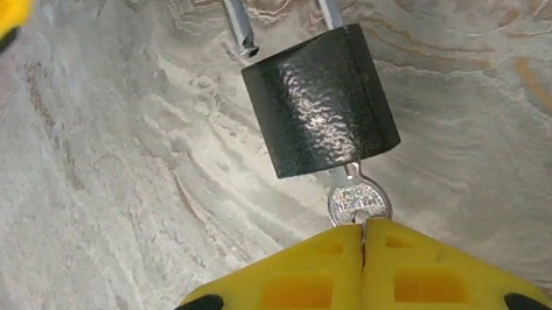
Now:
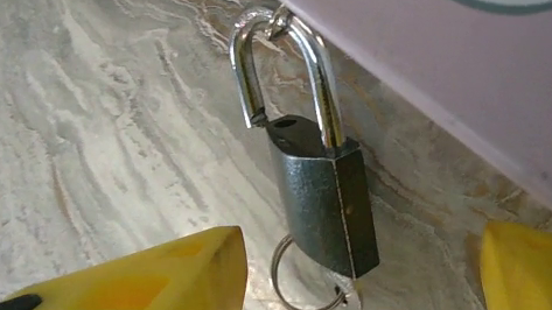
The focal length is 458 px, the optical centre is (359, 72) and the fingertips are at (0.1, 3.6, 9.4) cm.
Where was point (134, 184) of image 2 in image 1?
[233, 161]
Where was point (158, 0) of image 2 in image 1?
[215, 12]
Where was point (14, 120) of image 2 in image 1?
[143, 156]
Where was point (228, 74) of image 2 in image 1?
[277, 37]
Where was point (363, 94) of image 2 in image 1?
out of view
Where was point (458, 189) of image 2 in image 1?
[490, 25]
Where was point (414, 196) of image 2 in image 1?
[455, 52]
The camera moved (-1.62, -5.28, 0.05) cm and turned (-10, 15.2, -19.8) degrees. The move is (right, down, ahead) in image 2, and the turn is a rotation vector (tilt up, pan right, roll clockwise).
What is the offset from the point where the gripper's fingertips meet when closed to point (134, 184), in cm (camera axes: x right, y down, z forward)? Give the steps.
Match in image 1: (233, 161)
Lens distortion: small
Corrected for the turn = (233, 161) rotated by (10, -15.2, 19.8) degrees = (81, 11)
Shift in y = 11 - 184 = -173 px
Pixels from centre = 11 - 72 = -61 px
Depth = (focal length · move down - pixels from centre · move ahead) / shift = (458 · (-5.28) - (-61) · 0.05) / (-173) = (-2418.24 - (-3.05)) / (-173) = -2415.19 / (-173) = 14.0 cm
Right of the camera = (x - centre x) · depth / focal length = (134 - 359) · 14.0 / 458 = -6.9 cm
Down from the camera = (y - centre y) · depth / focal length = (184 - 72) · 14.0 / 458 = 3.4 cm
Offset = (right, down, depth) - fingertips = (-6.9, 3.4, 14.0) - (0.1, 3.6, 9.4) = (-7.0, -0.2, 4.6) cm
Would the fingertips close on that exact spot? no
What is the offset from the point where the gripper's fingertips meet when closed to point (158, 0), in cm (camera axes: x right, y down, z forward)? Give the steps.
Match in image 1: (215, 12)
Lens distortion: small
Corrected for the turn = (215, 12) rotated by (10, -15.2, 19.8) degrees = (107, -162)
Shift in y = -162 - 0 = -162 px
Pixels from centre = -162 - 72 = -234 px
Depth = (focal length · move down - pixels from centre · move ahead) / shift = (458 · (-5.28) - (-234) · 0.05) / (-162) = (-2418.24 - (-11.7)) / (-162) = -2406.54 / (-162) = 14.9 cm
Right of the camera = (x - centre x) · depth / focal length = (158 - 359) · 14.9 / 458 = -6.5 cm
Down from the camera = (y - centre y) · depth / focal length = (0 - 72) · 14.9 / 458 = -2.3 cm
Offset = (right, down, depth) - fingertips = (-6.5, -2.3, 14.9) - (0.1, 3.6, 9.4) = (-6.6, -5.9, 5.5) cm
Would the fingertips close on that exact spot? no
